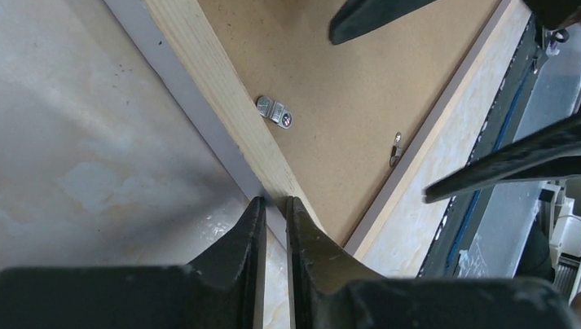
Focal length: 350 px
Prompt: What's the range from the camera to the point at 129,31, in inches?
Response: about 4.1 in

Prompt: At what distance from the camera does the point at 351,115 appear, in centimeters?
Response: about 20.1 cm

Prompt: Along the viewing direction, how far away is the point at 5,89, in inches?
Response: about 3.4 in

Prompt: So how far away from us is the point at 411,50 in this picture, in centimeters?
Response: about 23.6 cm

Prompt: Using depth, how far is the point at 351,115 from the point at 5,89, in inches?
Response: about 6.2 in

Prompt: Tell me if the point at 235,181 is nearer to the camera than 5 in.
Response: no

